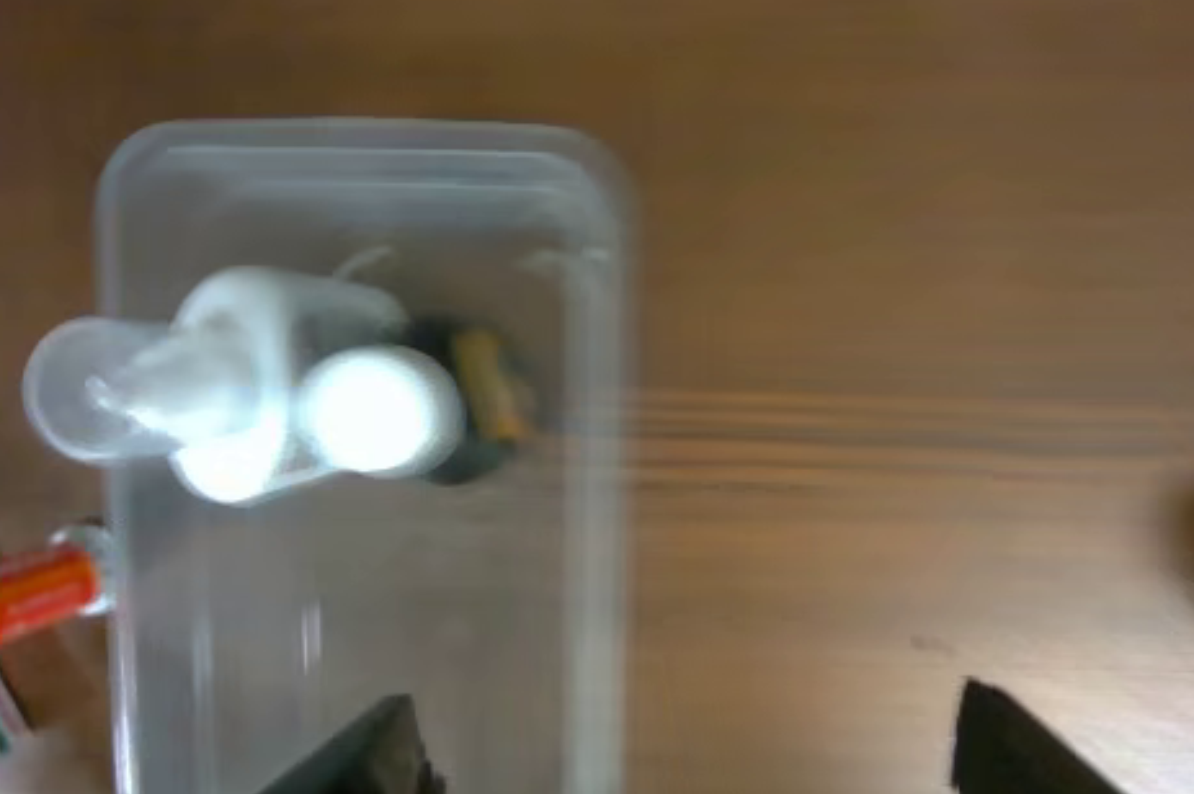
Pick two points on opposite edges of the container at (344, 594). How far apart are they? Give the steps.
Actual size ≈ 16.3 cm
Edge pixels: (109, 510), (622, 510)
Size in pixels = 622 - 109 = 513 px
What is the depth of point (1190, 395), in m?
0.299
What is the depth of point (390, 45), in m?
0.304
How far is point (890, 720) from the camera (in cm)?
31.7
